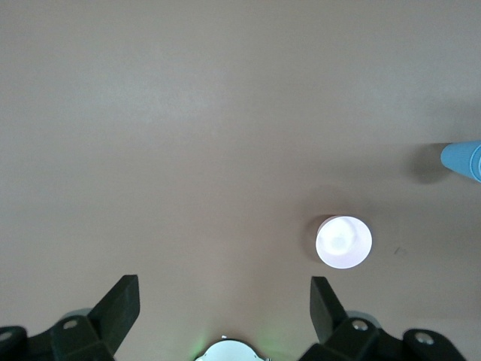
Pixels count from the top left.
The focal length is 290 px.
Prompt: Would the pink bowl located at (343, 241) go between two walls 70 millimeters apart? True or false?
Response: False.

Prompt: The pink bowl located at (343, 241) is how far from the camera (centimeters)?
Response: 66.5 centimeters.

